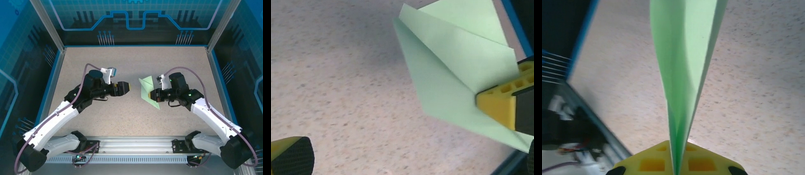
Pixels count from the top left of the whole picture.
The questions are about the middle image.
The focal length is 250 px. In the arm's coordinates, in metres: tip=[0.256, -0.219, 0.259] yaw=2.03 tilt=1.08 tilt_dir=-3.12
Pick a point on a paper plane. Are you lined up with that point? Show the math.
Paper plane: pixel (455, 65)
Spot straight below the gripper: (282, 166)
Offset right in the picture ≈ 0.086 m
Offset up in the picture ≈ 0.079 m
Picture right, in the arm's axes = (cos(yaw), sin(yaw)) = (cos(2.03), sin(2.03)) = (-0.443, 0.896)
Picture up, in the arm's axes = (-sin(yaw), cos(yaw)) = (-0.896, -0.443)
Move = offset right × picture right + offset up × picture up = 0.086 × (-0.443, 0.896) + 0.079 × (-0.896, -0.443) = (-0.109, 0.042) m
Goal = tip + move = (0.256, -0.219) + (-0.109, 0.042) = (0.147, -0.177) m
Distance to move = √((-0.109)² + 0.042²) = 0.117 m
Lined up (within 0.02 m)? 0.117 ≥ 0.02, so no
